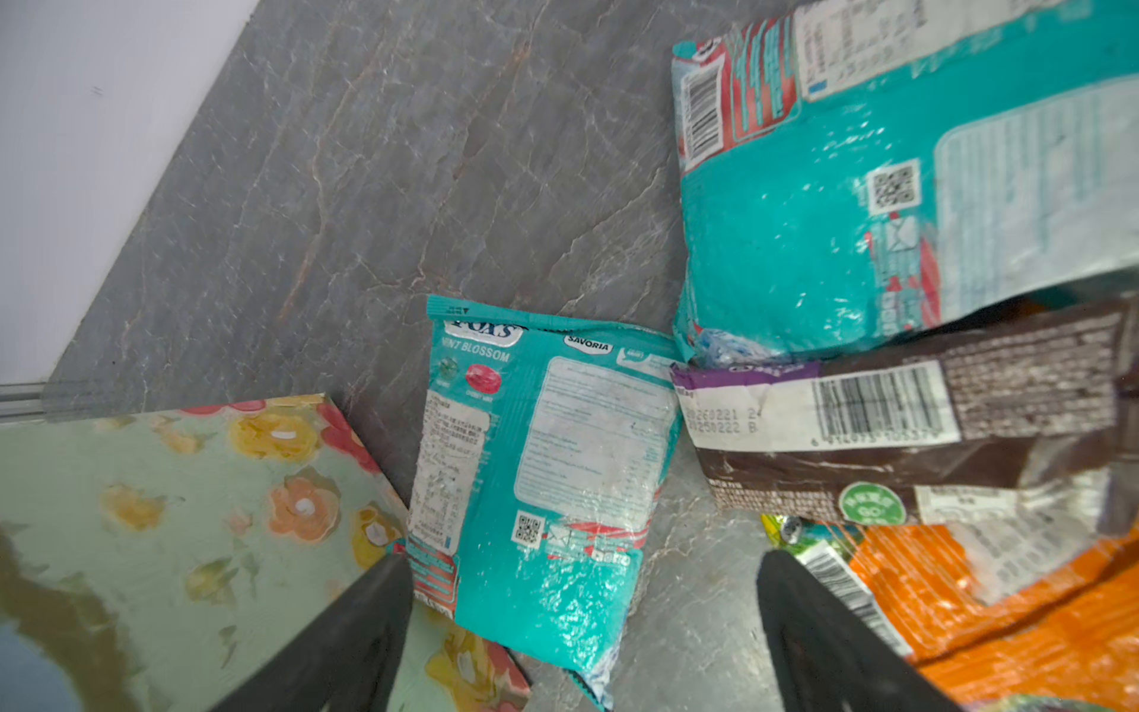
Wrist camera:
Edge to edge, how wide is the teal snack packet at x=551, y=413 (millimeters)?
107
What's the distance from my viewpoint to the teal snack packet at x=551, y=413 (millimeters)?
170
